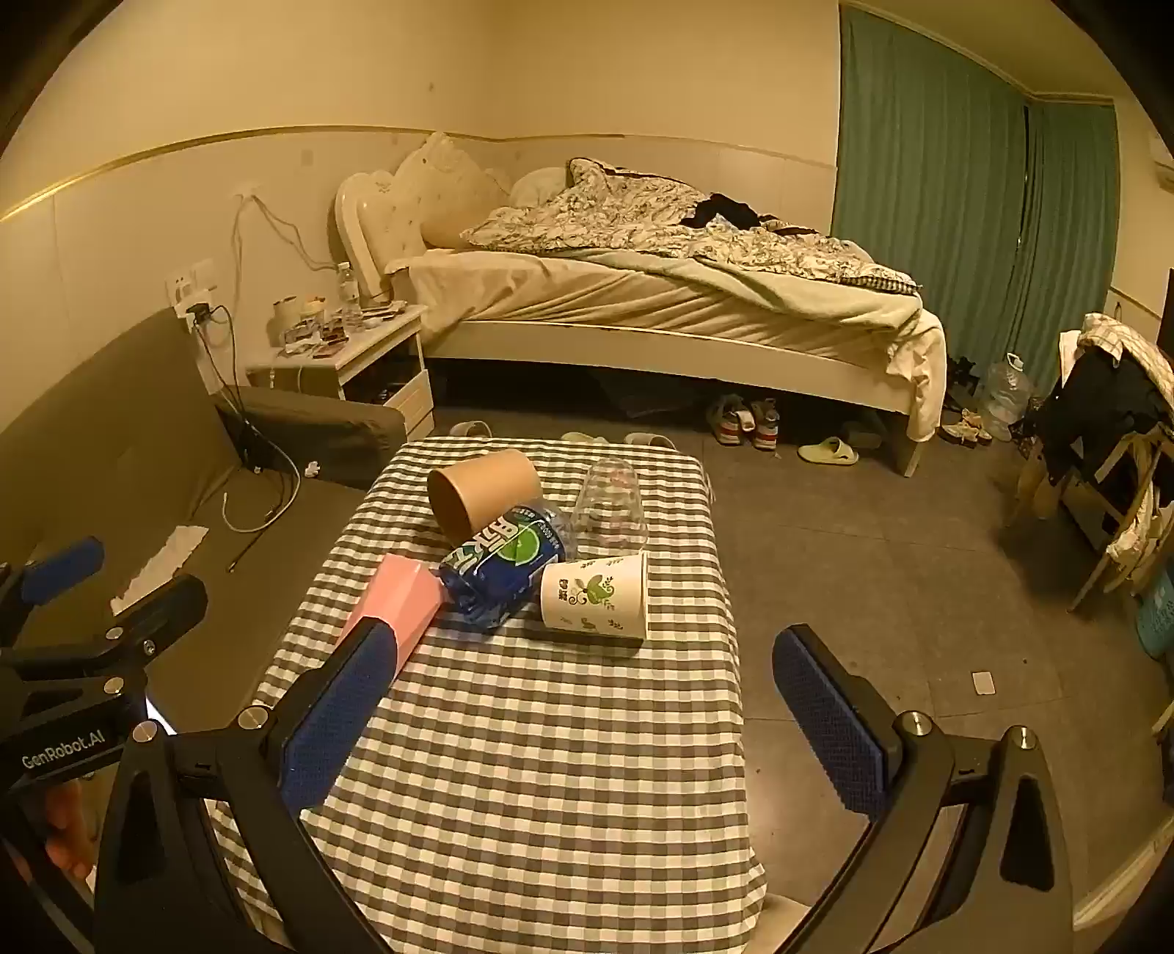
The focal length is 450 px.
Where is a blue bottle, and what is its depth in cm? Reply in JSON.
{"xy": [507, 562], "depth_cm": 35.1}
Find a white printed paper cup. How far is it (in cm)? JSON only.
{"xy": [599, 595], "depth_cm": 33.1}
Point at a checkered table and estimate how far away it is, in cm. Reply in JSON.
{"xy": [551, 771], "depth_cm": 27.4}
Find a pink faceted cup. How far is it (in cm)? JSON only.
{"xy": [400, 599], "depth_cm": 32.4}
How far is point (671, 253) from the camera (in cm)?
127.0
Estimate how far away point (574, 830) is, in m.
0.239
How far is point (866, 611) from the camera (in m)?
0.967
